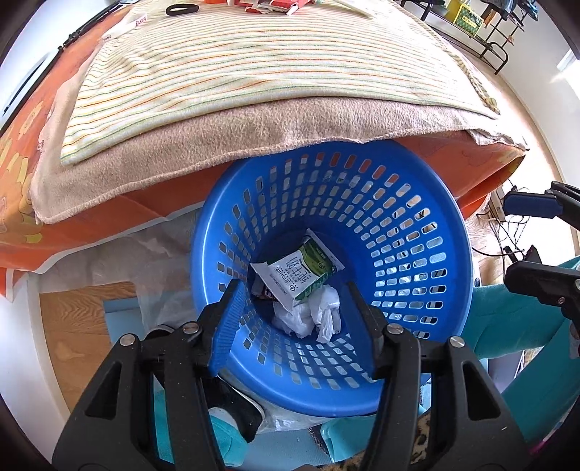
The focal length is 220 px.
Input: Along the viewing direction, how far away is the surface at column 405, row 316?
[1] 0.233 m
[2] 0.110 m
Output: 1
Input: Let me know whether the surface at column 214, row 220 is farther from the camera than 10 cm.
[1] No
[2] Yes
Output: 2
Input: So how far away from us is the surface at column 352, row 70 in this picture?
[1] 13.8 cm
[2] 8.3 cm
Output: 1
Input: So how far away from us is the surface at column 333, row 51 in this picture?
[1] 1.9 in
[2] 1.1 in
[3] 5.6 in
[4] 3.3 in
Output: 3
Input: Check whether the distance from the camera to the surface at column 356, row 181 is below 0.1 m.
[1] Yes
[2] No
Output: 2
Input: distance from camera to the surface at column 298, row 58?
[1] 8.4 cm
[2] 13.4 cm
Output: 2
